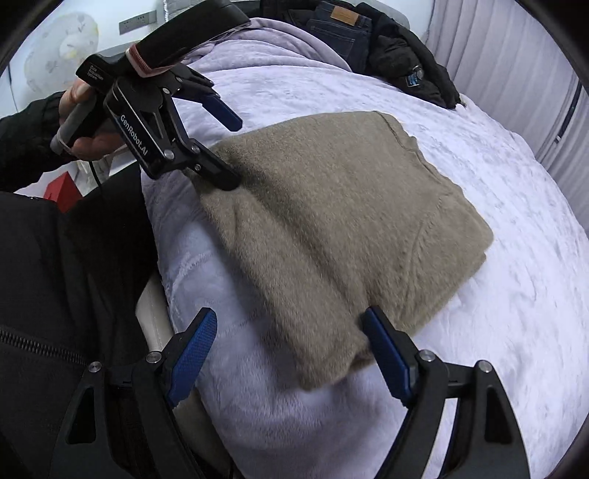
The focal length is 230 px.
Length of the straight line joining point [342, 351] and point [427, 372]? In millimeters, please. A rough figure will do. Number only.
51
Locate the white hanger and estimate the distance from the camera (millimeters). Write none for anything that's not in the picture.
none
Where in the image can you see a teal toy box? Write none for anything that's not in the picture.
none
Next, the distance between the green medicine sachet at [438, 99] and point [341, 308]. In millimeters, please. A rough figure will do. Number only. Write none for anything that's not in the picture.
none
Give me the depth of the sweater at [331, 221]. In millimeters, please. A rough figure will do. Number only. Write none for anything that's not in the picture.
142
